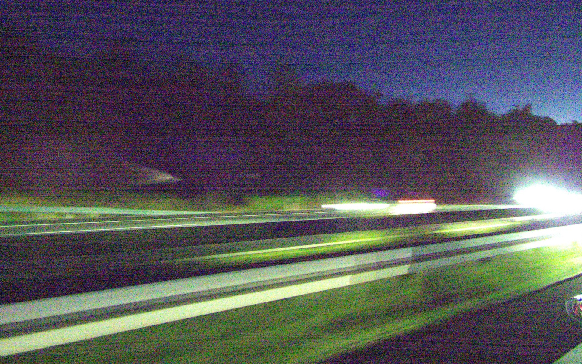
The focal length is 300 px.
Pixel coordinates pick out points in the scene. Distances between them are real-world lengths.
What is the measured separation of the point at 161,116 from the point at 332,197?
59.3ft

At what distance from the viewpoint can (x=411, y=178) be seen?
1547 inches

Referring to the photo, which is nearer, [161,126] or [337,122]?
[161,126]

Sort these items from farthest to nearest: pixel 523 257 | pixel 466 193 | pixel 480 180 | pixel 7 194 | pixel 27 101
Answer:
1. pixel 480 180
2. pixel 466 193
3. pixel 27 101
4. pixel 7 194
5. pixel 523 257

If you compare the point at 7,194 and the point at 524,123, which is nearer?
the point at 7,194

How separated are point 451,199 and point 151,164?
37332 millimetres

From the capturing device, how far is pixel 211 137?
1038 inches

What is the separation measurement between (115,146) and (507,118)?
65.4 metres

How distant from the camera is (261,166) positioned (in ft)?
94.6

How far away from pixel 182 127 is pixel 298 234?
75.5ft

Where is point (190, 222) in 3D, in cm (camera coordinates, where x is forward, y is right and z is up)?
(1411, -487, -173)

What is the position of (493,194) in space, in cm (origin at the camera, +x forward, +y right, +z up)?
(4738, 3186, -154)

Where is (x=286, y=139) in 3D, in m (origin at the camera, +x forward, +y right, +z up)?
(29.87, -0.69, 4.27)

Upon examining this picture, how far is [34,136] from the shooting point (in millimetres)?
20223

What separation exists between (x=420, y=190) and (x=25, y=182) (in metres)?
38.8

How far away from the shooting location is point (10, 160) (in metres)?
19.5

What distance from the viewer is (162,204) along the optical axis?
23.0m

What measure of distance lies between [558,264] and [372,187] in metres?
30.0

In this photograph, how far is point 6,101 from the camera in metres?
22.1

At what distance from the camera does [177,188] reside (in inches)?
994

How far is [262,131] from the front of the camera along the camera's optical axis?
27.9 m

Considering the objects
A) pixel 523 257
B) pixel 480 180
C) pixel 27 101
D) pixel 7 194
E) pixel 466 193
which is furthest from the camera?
pixel 480 180

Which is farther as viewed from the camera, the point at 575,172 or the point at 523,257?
the point at 575,172
